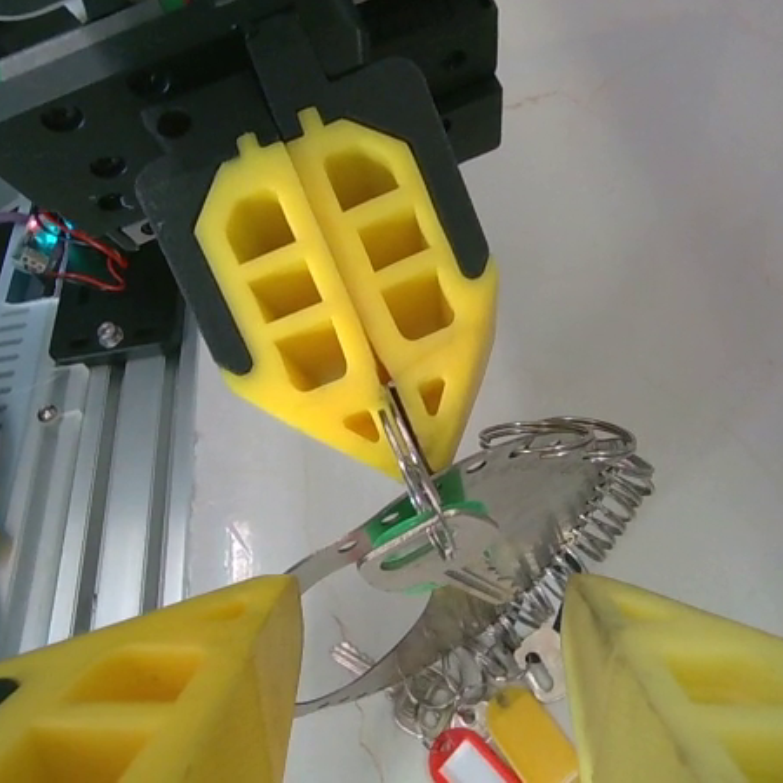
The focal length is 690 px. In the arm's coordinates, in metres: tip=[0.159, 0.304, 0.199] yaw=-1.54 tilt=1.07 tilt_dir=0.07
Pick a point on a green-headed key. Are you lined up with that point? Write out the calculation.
Green-headed key: pixel (397, 535)
Where the gripper would land, going straight down: (469, 744)
Gap right in the image ~ -0.008 m
Gap up in the image ~ 0.019 m
Image right, in the arm's axes = (cos(yaw), sin(yaw)) = (cos(-1.54), sin(-1.54)) = (0.031, -1.000)
Image up, in the arm's axes = (-sin(yaw), cos(yaw)) = (1.000, 0.031)
Move = gap right * image right + gap up * image up = -0.008 * (0.031, -1.000) + 0.019 * (1.000, 0.031) = (0.019, 0.009) m
New position = tip + move = (0.159, 0.304) + (0.019, 0.009) = (0.178, 0.313) m
Length of the move = sqrt(0.019**2 + 0.009**2) = 0.021 m
Lined up (within 0.02 m)? 0.021 >= 0.02, so no
